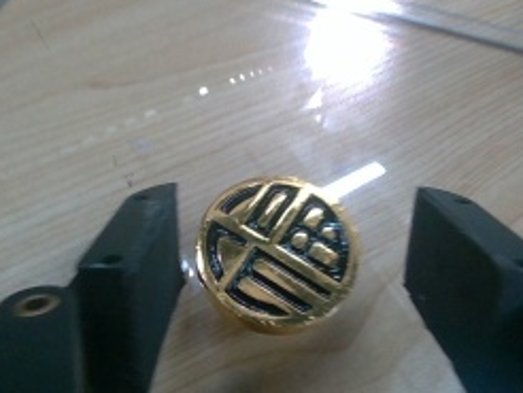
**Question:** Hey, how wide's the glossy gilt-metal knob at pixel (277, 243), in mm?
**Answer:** 33

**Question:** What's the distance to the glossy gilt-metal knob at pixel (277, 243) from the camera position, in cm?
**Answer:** 9

